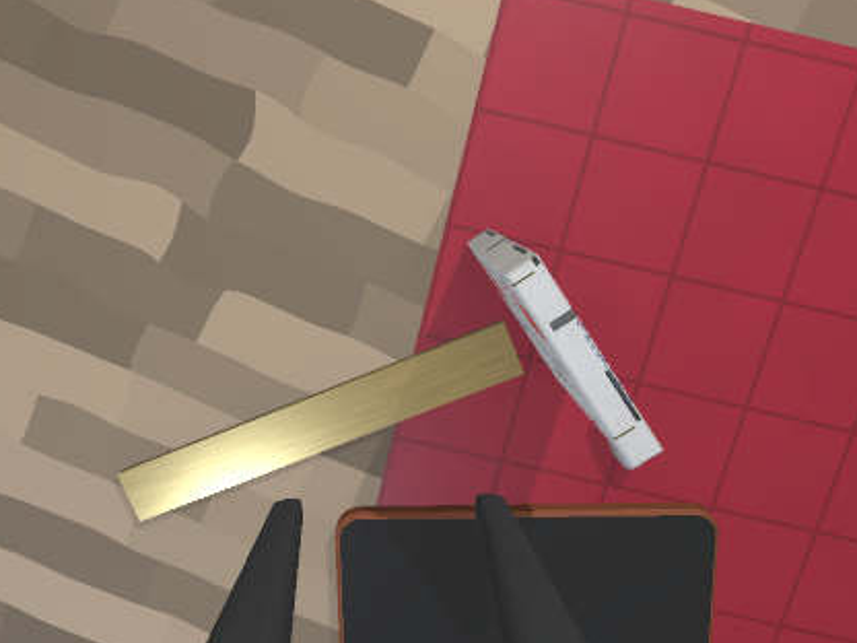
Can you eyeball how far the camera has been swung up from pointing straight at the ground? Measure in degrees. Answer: 14
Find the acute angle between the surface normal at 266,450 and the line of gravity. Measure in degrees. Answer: 0
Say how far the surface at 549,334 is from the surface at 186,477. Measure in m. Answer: 0.168
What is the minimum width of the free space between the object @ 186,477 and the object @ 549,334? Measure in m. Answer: 0.005
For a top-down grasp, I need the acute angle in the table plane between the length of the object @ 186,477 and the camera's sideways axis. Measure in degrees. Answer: 22
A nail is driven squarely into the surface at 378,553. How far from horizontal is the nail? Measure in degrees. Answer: 90
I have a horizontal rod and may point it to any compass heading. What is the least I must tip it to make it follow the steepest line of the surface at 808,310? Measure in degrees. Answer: 0
